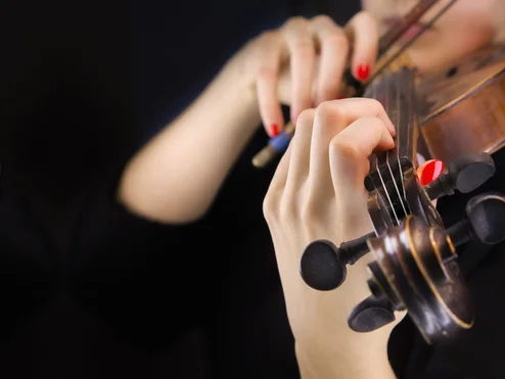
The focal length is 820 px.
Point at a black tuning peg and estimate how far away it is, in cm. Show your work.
Pixel: (330, 262)
Endpoints: (303, 278), (374, 236)
Span in pixels = √((374 − 303)² + (278 − 236)²) = 82 px
Physical span ≈ 3.7 cm
Depth = focal length × physical span ÷ span in pixels = 820 × 3.7 ÷ 82 = 37.0 cm
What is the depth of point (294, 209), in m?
0.435
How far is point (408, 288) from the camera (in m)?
0.338
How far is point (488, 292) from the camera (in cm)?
46.6
